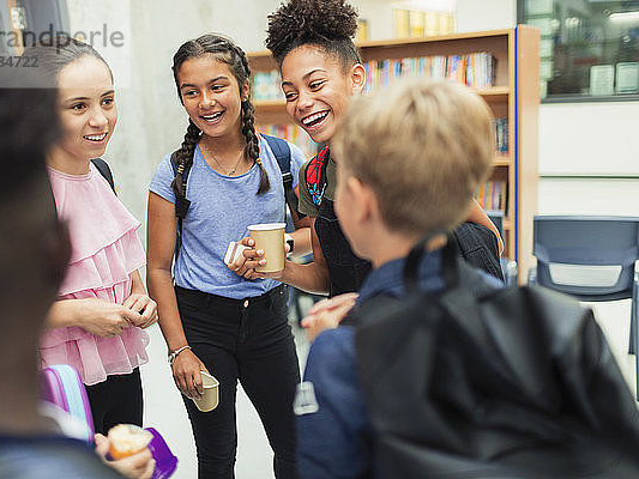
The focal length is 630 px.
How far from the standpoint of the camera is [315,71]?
1700mm

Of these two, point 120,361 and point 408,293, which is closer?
point 408,293

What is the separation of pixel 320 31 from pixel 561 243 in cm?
231

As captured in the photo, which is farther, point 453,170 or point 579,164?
point 579,164

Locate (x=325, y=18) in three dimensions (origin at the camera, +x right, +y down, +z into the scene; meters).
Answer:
(0.02, -0.61, 1.74)

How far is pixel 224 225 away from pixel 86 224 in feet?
1.41

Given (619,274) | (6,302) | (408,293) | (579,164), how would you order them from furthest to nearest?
(579,164) → (619,274) → (408,293) → (6,302)

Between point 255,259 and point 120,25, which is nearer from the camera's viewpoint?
point 255,259

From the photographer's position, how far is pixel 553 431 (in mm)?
793

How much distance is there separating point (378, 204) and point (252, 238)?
0.85 m

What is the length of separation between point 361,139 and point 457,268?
0.22m

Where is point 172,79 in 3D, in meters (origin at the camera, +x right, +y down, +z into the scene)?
(-1.21, -1.31, 5.15)

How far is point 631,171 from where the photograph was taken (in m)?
8.69

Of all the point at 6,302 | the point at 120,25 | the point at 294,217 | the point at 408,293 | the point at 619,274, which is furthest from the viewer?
the point at 120,25

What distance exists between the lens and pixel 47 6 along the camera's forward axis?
3835 millimetres

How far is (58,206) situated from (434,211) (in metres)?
1.07

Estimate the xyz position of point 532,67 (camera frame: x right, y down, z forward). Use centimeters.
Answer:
(150, -121, 448)

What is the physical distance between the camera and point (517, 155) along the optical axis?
170 inches

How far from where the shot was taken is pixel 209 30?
5.57 metres

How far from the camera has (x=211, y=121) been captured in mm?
1889

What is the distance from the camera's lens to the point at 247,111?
6.66 feet

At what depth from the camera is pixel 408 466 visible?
0.75m

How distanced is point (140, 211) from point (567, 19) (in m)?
7.15
